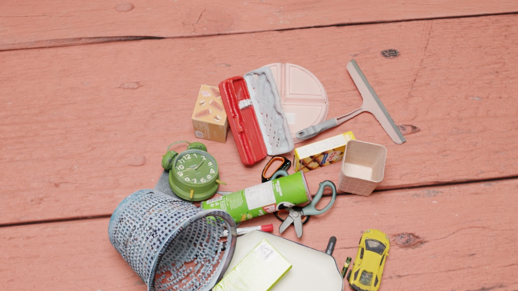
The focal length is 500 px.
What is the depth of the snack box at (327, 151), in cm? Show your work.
Opposite edges: (293, 159), (354, 139)
Real span across the view ≈ 14.8 cm
Span in the image = √((354 − 293)² + (159 − 139)²) = 64 px
Distance = focal length × real span ÷ span in the image = 500 × 14.8 ÷ 64 = 115.6 cm
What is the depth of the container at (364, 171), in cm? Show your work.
Opposite edges: (368, 142), (357, 194)
Real span across the view ≈ 12.1 cm
Span in the image = √((368 − 357)² + (194 − 142)²) = 53 px
Distance = focal length × real span ÷ span in the image = 500 × 12.1 ÷ 53 = 114.2 cm
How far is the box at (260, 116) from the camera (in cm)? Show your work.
Opposite edges: (247, 73), (273, 155)
Real span across the view ≈ 19.7 cm
Span in the image = √((273 − 247)² + (155 − 73)²) = 86 px
Distance = focal length × real span ÷ span in the image = 500 × 19.7 ÷ 86 = 114.5 cm
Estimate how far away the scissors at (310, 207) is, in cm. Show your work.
Opposite edges: (281, 170), (281, 233)
Real span across the view ≈ 14.3 cm
Span in the image = 233 − 170 = 63 px
Distance = focal length × real span ÷ span in the image = 500 × 14.3 ÷ 63 = 113.5 cm
